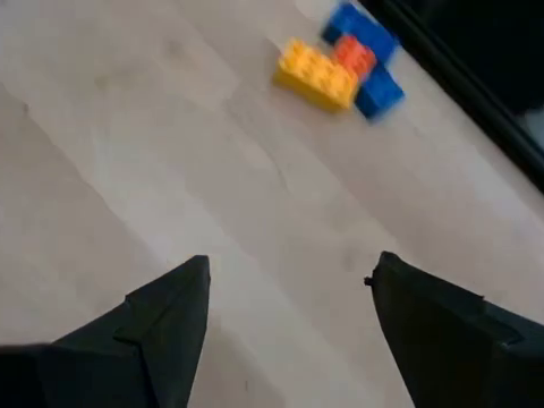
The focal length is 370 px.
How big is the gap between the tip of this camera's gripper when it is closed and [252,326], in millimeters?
140

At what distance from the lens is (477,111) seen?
350 mm

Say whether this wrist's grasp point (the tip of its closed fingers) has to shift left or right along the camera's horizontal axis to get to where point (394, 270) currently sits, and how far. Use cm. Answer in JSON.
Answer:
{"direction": "right", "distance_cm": 2.5}

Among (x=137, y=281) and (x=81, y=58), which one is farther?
(x=81, y=58)

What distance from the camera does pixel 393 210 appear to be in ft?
0.97

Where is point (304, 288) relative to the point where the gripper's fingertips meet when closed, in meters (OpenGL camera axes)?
(0.016, -0.039, -0.144)

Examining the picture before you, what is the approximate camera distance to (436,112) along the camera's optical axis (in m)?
0.34

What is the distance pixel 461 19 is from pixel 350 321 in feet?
1.30

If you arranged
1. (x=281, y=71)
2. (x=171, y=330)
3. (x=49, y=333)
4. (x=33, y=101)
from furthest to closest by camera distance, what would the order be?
(x=281, y=71) → (x=33, y=101) → (x=49, y=333) → (x=171, y=330)

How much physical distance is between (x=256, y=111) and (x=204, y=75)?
0.05m

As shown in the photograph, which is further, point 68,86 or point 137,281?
point 68,86

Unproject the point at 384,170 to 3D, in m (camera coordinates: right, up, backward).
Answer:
(0.092, 0.027, -0.306)

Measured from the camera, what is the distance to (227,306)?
23.4cm

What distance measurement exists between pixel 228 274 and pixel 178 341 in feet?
0.55

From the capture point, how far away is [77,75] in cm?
24.9

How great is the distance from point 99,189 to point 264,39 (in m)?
0.18

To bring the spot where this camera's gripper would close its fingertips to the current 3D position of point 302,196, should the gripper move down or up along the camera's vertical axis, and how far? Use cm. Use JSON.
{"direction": "up", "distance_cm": 2.5}

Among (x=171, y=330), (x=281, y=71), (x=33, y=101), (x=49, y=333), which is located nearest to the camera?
(x=171, y=330)

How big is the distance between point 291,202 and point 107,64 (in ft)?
0.54

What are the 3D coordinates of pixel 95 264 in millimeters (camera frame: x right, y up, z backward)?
(-106, -37, -217)

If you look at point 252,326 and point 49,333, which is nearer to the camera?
point 49,333

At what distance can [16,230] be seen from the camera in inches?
8.24

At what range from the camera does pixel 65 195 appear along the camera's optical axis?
0.733 feet

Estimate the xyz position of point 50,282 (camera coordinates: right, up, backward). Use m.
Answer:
(-0.128, -0.046, -0.207)

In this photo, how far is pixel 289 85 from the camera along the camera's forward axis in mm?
297

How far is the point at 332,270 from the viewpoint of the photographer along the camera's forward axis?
26.4 centimetres

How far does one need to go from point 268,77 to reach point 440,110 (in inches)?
6.56
